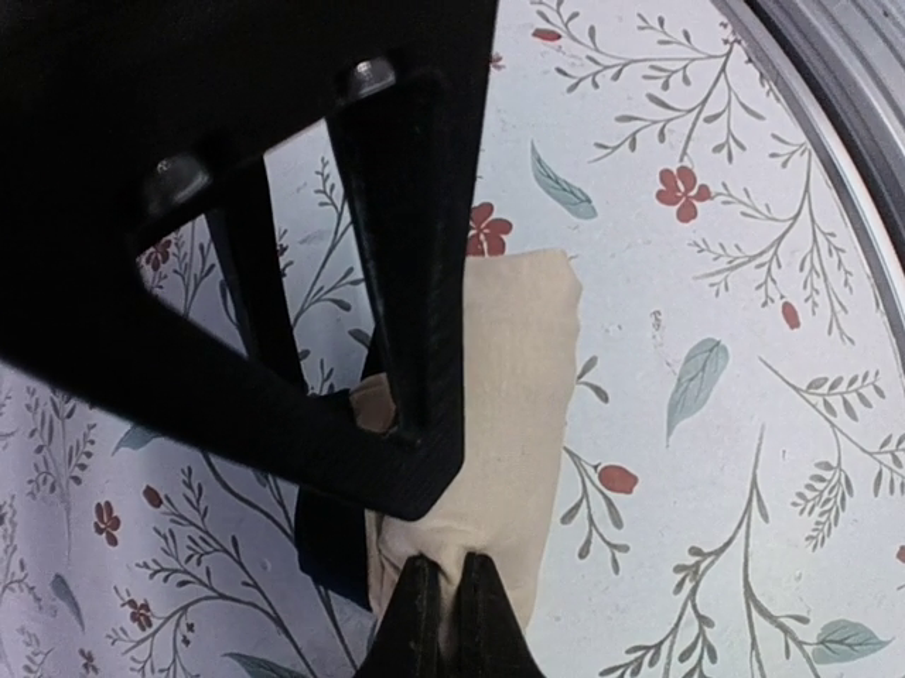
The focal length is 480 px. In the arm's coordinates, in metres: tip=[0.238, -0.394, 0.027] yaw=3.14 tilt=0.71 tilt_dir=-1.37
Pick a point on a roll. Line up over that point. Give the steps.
Roll: pixel (519, 366)
Spot straight below the gripper: (450, 575)
Offset right in the picture: about 0.015 m
Offset up in the picture: about 0.044 m
Picture right, in the arm's axes = (cos(yaw), sin(yaw)) = (cos(3.14), sin(3.14)) = (-1.000, 0.002)
Picture up, in the arm's axes = (-sin(yaw), cos(yaw)) = (-0.002, -1.000)
Move = offset right * picture right + offset up * picture up = 0.015 * (-1.000, 0.002) + 0.044 * (-0.002, -1.000) = (-0.015, -0.044) m
Goal = tip + move = (0.238, -0.394) + (-0.015, -0.044) = (0.223, -0.438) m
Length of the move = sqrt((-0.015)^2 + (-0.044)^2) = 0.046 m
Lined up already (within 0.02 m)? 0.046 >= 0.02, so no
